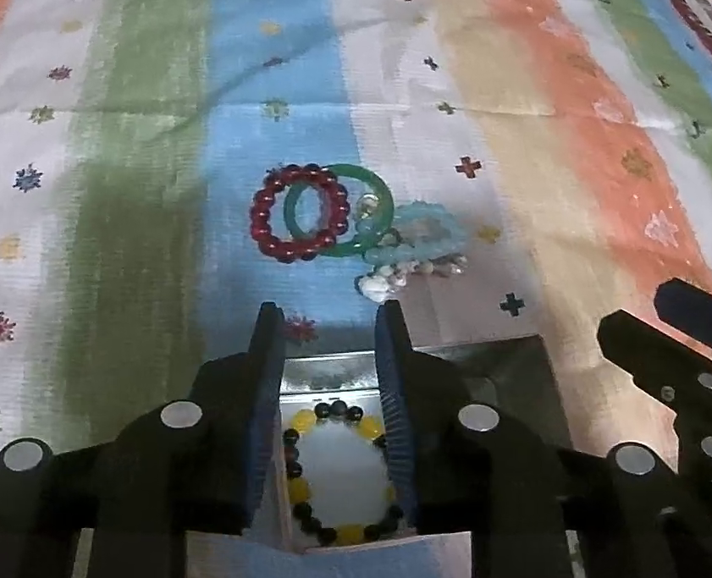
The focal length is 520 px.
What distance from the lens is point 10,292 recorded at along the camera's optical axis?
27.2 cm

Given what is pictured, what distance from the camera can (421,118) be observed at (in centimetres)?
39.7

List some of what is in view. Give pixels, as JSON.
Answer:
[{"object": "black-and-yellow bracelet", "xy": [311, 515]}]

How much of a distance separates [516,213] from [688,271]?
17.7 cm

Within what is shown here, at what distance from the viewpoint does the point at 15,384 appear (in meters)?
0.248

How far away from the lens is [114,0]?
1.313 ft

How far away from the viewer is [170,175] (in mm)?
336

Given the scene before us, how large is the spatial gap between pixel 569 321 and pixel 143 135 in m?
0.331

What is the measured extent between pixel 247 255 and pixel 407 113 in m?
0.177

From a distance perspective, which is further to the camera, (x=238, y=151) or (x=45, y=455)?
(x=238, y=151)

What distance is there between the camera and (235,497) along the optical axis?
0.236 ft

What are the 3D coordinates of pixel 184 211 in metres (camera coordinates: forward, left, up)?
(0.326, 0.113, 0.048)

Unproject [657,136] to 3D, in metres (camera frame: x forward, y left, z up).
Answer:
(0.457, -0.315, 0.143)

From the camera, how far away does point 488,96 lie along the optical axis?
42.4 cm

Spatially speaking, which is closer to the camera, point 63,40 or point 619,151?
point 63,40

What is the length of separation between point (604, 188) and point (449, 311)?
0.197 m

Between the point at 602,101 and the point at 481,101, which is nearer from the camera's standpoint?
the point at 481,101

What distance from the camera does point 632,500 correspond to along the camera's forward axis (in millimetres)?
65
